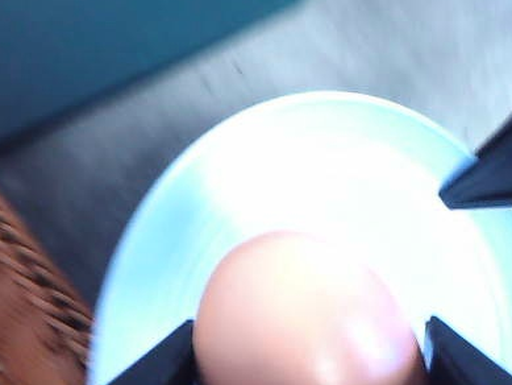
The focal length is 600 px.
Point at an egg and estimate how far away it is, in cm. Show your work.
Pixel: (312, 375)
Edges: (198, 369), (424, 369)
Span in pixels = 424 - 198 = 226 px
Actual span: about 4.2 cm
Distance from the camera = focal length * actual span / span in pixels = 600 * 4.2 / 226 = 11.2 cm
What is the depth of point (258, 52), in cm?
38.7
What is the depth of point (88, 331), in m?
0.239
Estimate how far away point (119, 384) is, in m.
0.096
